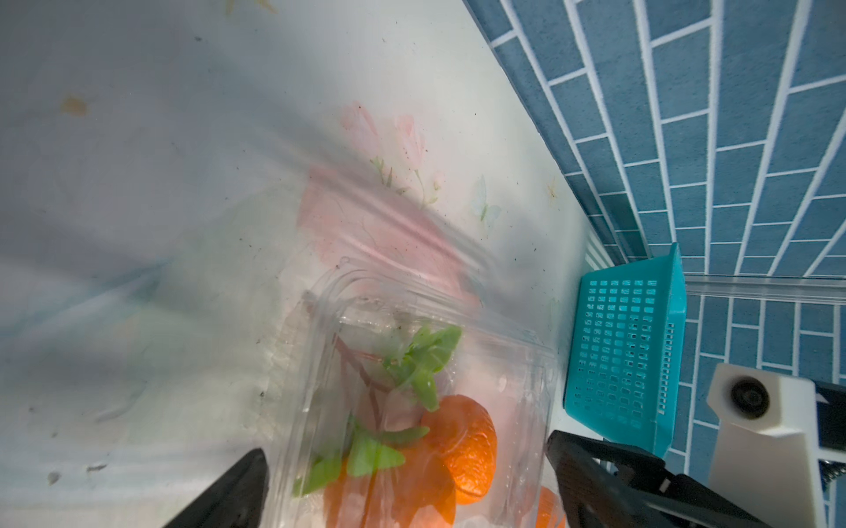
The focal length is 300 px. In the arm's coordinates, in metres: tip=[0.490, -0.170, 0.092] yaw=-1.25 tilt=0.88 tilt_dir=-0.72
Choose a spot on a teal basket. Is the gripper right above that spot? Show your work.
Teal basket: at (621, 394)
Going straight down, the gripper lands at: (305, 385)
Error right in the picture ≈ 0.364 m
Error up in the picture ≈ -0.098 m
Picture right, in the arm's axes = (cos(yaw), sin(yaw)) = (cos(-1.25), sin(-1.25)) = (0.315, -0.949)
Picture up, in the arm's axes = (-sin(yaw), cos(yaw)) = (0.949, 0.315)
Move = error right × picture right + error up × picture up = 0.364 × (0.315, -0.949) + (-0.098) × (0.949, 0.315) = (0.022, -0.376) m
Target = tip + move = (0.490, -0.170) + (0.022, -0.376) = (0.512, -0.546) m
Distance to move = √(0.022² + (-0.376)²) = 0.377 m
Lined up (within 0.02 m)? 0.377 ≥ 0.02, so no
